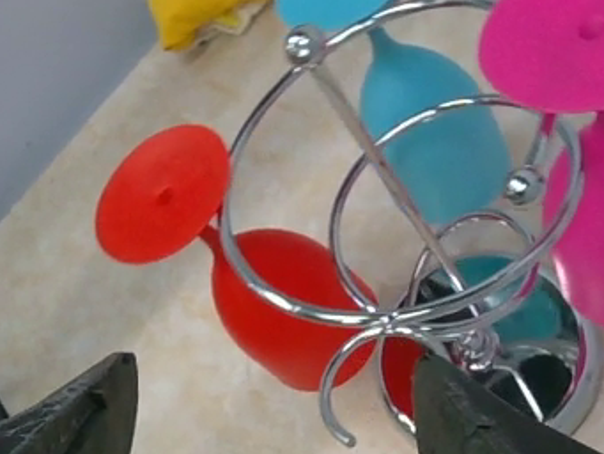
proximity winner the spot at pixel (57,45) vs the spot at pixel (305,437)	The spot at pixel (305,437)
